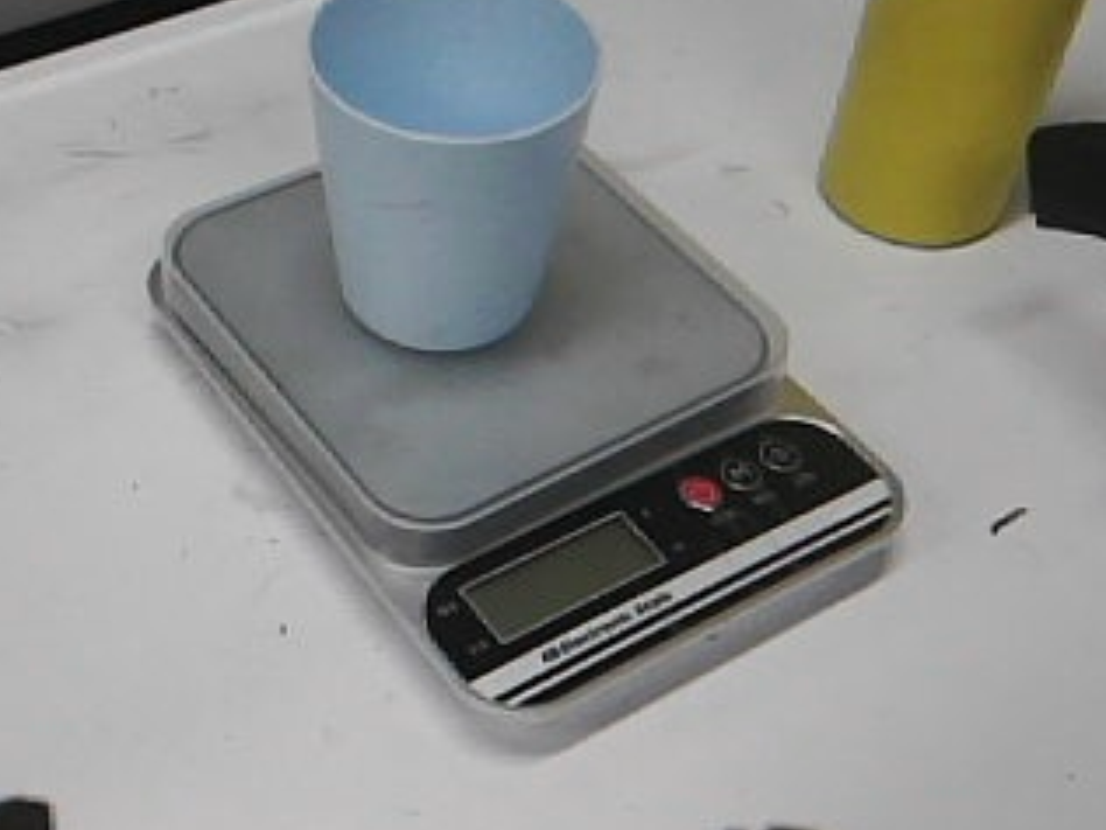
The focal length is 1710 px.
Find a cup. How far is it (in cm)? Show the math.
Location: (456, 75)
Edges: (320, 157), (572, 157)
Apparent span = 572 - 320 = 252 px
Real span ≈ 6.3 cm
Depth = focal length · real span / apparent span = 1710 · 6.3 / 252 = 42.8 cm
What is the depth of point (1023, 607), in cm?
47.7
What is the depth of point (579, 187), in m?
0.532
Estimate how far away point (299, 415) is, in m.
0.461
